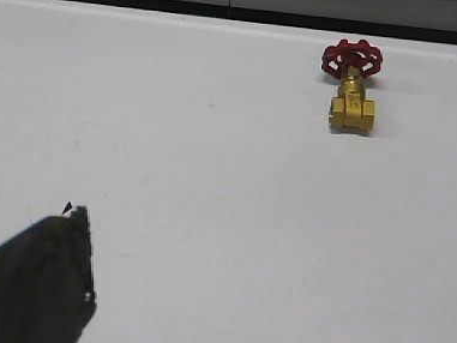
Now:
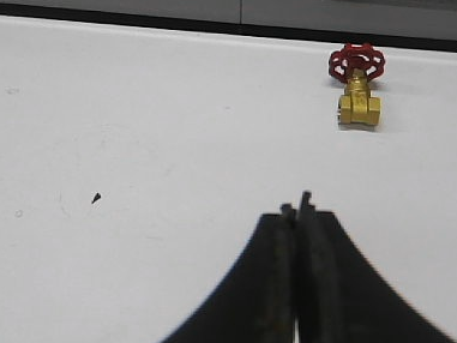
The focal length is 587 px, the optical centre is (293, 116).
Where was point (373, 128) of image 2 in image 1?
[367, 133]
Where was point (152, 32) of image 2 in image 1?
[134, 14]
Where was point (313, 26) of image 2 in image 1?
[308, 12]
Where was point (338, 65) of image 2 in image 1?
[332, 60]
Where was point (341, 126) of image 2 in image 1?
[332, 129]
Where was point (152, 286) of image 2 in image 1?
[124, 313]
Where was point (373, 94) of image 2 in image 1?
[368, 94]
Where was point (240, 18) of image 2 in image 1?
[229, 1]
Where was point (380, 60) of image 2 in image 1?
[378, 57]
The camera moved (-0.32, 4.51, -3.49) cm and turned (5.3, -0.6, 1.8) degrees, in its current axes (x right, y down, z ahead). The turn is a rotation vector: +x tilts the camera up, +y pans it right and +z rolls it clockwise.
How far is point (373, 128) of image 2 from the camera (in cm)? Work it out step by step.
Same point in image 1: (367, 133)
Lens distortion: small
Without the rotation = (367, 133) rotated by (-5.3, 0.6, -1.8) degrees = (375, 185)
Disparity in y = 185 − 128 = 57 px
Pixels from centre = 185 − 116 = 69 px
Depth = (focal length × move down − pixels from centre × move ahead) ÷ disparity = (587 × 4.51 − 69 × (-3.49)) ÷ 57 = (2647.37 − (-240.81)) ÷ 57 = 2888.18 ÷ 57 = 50.7 cm
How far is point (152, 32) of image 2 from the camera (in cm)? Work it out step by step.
Same point in image 1: (134, 14)
Lens distortion: small
Without the rotation = (134, 14) rotated by (-5.3, 0.6, -1.8) degrees = (140, 74)
Disparity in y = 74 − 32 = 42 px
Pixels from centre = 74 − 116 = -42 px
Depth = (focal length × move down − pixels from centre × move ahead) ÷ disparity = (587 × 4.51 − (-42) × (-3.49)) ÷ 42 = (2647.37 − 146.58) ÷ 42 = 2500.79 ÷ 42 = 59.5 cm
